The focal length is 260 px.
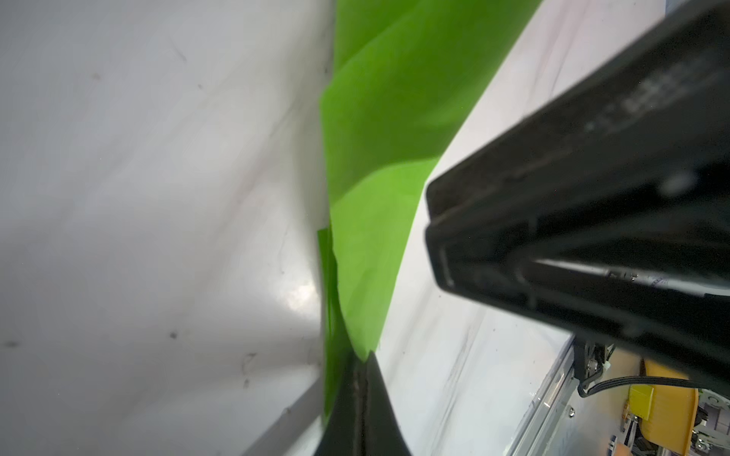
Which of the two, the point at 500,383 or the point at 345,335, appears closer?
the point at 345,335

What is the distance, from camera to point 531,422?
22.3 centimetres

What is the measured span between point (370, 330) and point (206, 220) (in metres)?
0.066

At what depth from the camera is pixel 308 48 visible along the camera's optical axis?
7.2cm

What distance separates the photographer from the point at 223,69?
6.1 centimetres

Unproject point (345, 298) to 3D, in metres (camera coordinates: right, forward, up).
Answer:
(-0.005, 0.089, -0.025)

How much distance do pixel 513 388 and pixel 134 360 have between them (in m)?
0.232

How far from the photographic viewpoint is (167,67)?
5.5cm

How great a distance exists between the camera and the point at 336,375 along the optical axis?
0.093 meters

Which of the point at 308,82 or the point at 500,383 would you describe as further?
the point at 500,383

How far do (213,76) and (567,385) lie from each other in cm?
38.6

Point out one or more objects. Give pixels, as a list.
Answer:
- paper (375, 157)

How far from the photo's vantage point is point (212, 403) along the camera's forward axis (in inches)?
2.80

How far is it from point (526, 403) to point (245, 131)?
0.273 metres

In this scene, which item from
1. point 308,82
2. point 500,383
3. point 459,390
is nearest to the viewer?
point 308,82

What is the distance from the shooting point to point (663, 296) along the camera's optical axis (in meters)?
0.042

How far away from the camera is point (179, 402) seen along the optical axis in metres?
0.066

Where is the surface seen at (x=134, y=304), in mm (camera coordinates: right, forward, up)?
(-51, 58, -17)
